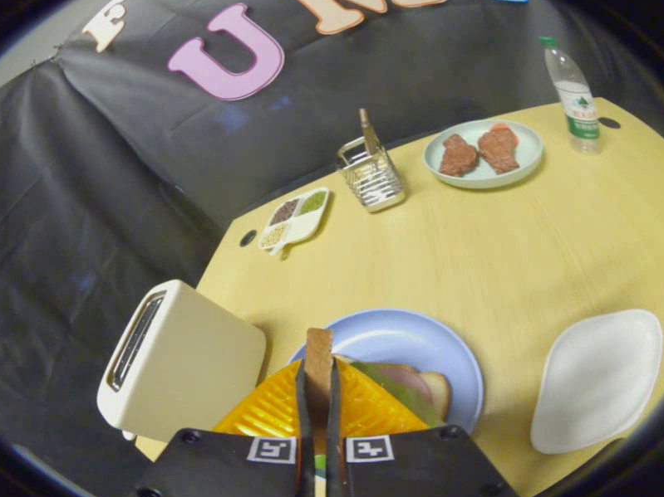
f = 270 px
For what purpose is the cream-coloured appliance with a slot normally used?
It is normally used for toasting slices of bread.

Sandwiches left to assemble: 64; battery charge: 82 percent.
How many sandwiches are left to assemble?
There are 64 sandwiches left to assemble.

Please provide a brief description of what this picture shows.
A gripper is positioned over a light wooden table holding a toaster, several plates and dishes with food, a metal basket and a bottle, with a black curtain bearing colourful letters behind it.

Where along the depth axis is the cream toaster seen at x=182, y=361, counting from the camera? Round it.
approx. 23 centimeters

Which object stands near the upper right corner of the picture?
It is a clear plastic bottle with a green cap.

